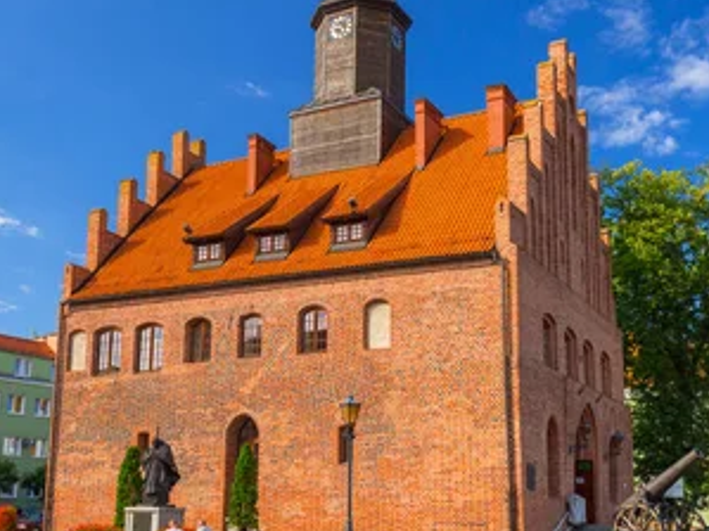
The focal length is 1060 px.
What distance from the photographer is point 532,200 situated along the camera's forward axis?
96.6 ft

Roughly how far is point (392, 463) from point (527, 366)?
4400 mm

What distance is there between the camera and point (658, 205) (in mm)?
39181

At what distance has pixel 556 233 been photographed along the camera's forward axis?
3175cm

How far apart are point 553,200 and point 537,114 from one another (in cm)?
264

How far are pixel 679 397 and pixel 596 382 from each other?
20.1 ft

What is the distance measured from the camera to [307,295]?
30952mm

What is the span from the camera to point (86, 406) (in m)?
34.8

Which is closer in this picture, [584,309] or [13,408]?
[584,309]

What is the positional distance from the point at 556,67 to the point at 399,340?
1081 cm

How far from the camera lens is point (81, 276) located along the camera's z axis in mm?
36311

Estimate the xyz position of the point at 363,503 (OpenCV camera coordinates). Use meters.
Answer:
(0.25, 6.33, 28.56)

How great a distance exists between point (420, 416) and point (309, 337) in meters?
4.53

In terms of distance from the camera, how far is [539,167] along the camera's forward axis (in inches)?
1197

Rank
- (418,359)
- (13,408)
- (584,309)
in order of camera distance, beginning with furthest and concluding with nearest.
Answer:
(13,408), (584,309), (418,359)

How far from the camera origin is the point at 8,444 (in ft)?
212

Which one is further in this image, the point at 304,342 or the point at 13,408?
the point at 13,408

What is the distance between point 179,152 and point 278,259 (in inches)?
425

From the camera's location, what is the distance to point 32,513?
59681 mm

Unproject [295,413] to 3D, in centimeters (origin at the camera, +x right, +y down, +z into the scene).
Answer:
(-169, 421, 3041)

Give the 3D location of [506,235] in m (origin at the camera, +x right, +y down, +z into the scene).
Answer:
(3.96, -0.78, 27.83)

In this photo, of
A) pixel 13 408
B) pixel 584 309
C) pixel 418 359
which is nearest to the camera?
pixel 418 359
